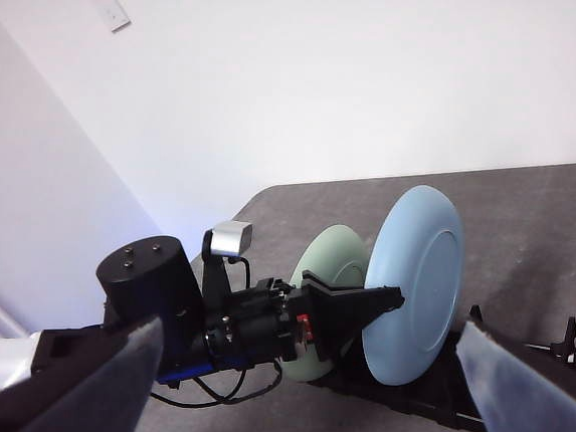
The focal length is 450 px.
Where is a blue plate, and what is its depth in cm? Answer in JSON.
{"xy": [417, 255], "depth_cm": 39.5}
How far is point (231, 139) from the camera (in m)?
1.15
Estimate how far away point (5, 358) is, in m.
0.34
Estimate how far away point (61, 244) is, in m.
1.43
